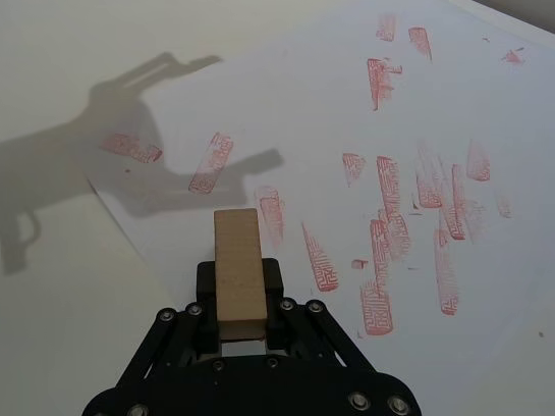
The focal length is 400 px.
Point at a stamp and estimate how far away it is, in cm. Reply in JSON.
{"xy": [216, 155], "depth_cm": 22.2}
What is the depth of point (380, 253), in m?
0.193
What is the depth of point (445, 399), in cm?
16.5
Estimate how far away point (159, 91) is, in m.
0.240
